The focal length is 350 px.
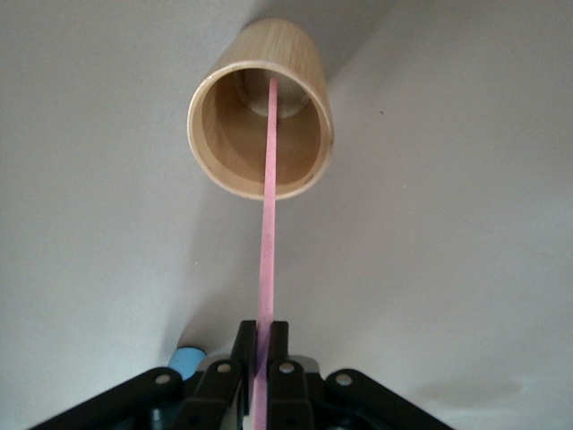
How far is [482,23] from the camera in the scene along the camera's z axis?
0.876ft

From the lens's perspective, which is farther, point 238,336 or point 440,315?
point 440,315

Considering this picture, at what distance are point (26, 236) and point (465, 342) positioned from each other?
0.629m

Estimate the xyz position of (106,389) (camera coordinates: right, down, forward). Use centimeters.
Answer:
(-35.0, 33.1, 65.7)

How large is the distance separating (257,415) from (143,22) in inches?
11.36

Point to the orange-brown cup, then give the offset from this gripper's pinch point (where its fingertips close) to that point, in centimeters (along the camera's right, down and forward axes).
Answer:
(260, 116), offset (-1.4, -14.7, 13.7)

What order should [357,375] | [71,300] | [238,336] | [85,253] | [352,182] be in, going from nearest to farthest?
1. [357,375]
2. [238,336]
3. [352,182]
4. [85,253]
5. [71,300]

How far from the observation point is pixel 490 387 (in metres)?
0.620

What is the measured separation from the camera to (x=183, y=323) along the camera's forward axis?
1.705 ft

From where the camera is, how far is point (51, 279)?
0.464 metres

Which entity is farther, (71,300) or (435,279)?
(71,300)

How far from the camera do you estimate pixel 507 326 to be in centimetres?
50.6

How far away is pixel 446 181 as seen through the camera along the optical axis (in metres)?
0.356

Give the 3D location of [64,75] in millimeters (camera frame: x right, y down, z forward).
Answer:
(-196, -123, 299)

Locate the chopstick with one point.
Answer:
[267, 223]

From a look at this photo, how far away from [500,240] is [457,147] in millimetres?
147

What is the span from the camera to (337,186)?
0.363 meters

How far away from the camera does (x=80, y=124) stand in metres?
0.327

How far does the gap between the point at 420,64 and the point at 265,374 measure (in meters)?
0.269
